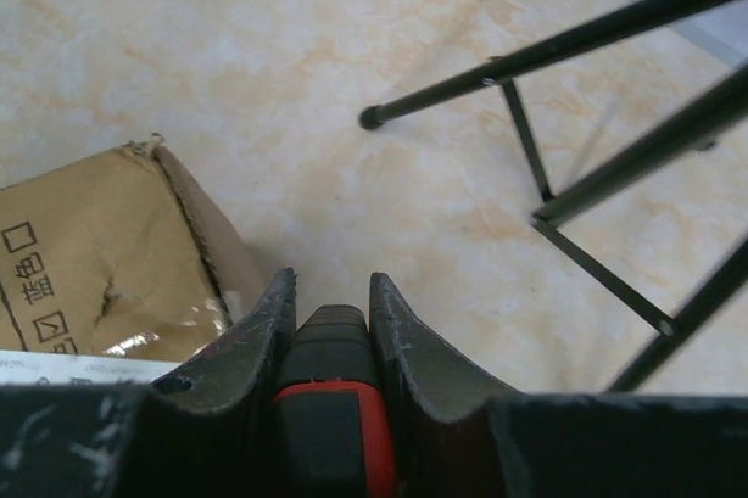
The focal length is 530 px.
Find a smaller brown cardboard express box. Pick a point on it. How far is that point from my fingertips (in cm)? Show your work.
Where the fingertips would meet: at (339, 282), depth ≈ 14.9 cm
Smaller brown cardboard express box: at (89, 263), depth ≈ 15.1 cm
Forward = object depth − fingertip depth = 15.1 − 14.9 = 0.2 cm
Right of the fingertips ≈ -7.2 cm
Down from the fingertips ≈ -0.5 cm
Total distance = √(forward² + right² + down²) = √(0.2² + (-7.2)² + (-0.5)²) = 7.2 cm
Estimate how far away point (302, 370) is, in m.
0.09
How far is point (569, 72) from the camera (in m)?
0.45
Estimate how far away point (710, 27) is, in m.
0.47
